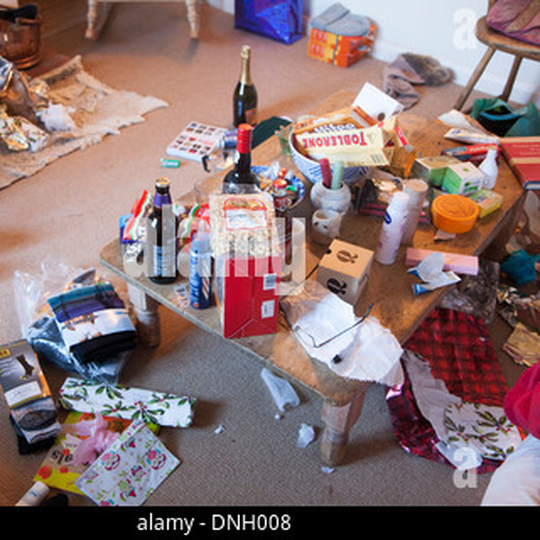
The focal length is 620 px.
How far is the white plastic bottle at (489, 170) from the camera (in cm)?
174.5
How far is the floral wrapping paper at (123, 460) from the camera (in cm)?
146.1
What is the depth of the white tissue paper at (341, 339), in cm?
131.8
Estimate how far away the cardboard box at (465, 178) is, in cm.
169.5
